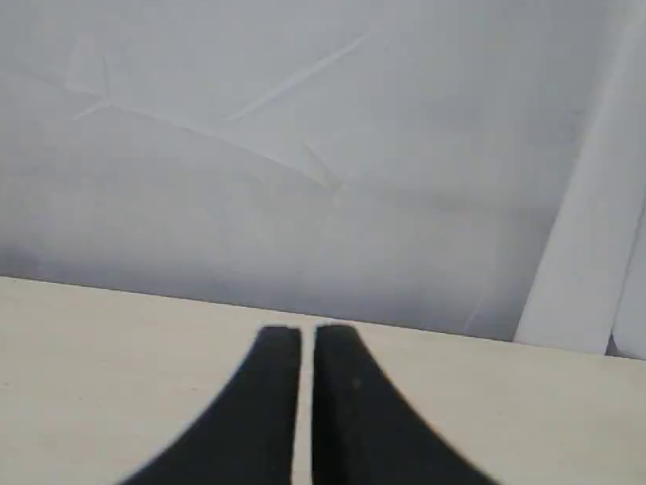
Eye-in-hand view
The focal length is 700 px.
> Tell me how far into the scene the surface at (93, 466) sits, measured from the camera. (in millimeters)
Approx. 445 millimeters.
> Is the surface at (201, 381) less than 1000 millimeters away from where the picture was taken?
Yes.
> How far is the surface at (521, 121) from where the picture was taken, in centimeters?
Approx. 69.0 centimeters.
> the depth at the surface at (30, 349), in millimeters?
Approx. 564 millimeters.
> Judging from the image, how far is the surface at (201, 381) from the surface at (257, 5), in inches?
Approx. 13.5 inches.
